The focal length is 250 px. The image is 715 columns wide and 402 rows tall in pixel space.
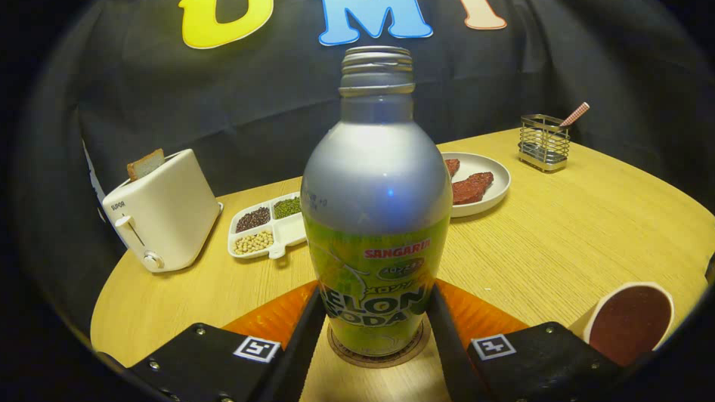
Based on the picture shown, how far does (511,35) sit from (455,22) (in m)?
0.212

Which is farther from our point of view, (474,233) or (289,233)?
(289,233)

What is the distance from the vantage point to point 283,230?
1.023ft

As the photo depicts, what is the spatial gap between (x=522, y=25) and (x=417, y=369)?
100.5 centimetres

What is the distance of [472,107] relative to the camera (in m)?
0.625

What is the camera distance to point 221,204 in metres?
0.443

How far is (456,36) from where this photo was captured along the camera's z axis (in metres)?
0.509

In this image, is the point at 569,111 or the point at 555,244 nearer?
the point at 555,244

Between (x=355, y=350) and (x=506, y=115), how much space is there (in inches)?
31.88

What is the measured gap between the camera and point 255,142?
0.531m

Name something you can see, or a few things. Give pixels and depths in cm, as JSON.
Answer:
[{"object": "bottle", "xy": [376, 206], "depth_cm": 7.6}]

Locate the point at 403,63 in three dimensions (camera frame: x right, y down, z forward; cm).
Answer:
(1.5, -5.3, 7.1)

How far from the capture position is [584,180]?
0.272 metres

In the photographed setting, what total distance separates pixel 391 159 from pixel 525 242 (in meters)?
0.224

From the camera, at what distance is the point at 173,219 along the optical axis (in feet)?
0.829

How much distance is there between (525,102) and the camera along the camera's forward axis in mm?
617

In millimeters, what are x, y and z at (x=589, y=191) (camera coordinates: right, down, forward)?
(340, -9, 243)

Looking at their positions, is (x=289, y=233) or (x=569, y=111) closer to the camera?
(x=289, y=233)
